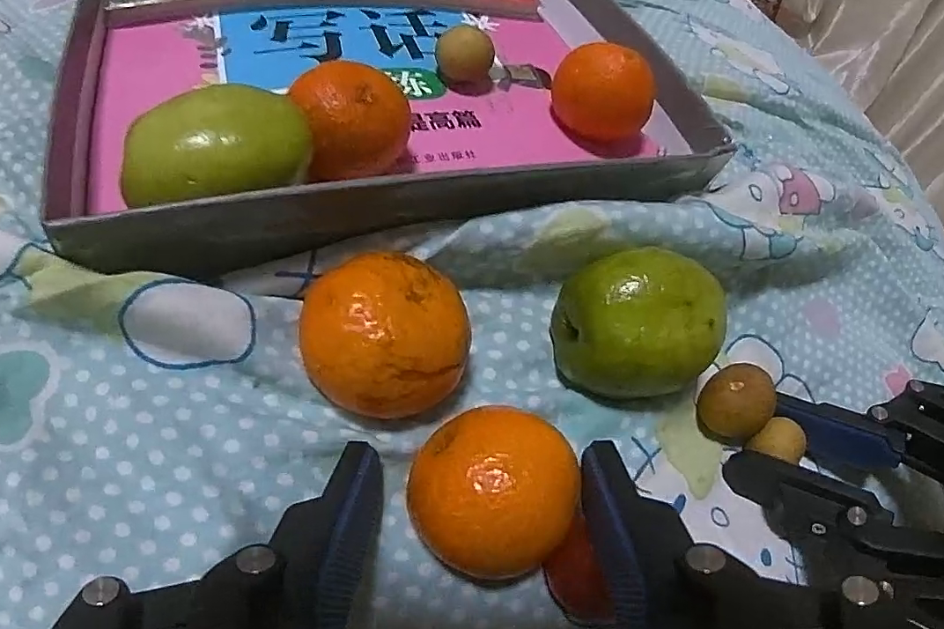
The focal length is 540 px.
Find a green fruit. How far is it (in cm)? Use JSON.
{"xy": [643, 316], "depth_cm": 13.6}
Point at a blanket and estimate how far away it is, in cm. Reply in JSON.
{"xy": [50, 396], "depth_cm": 9.4}
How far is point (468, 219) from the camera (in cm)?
14.4
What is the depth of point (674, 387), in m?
0.145
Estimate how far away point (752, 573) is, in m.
0.072
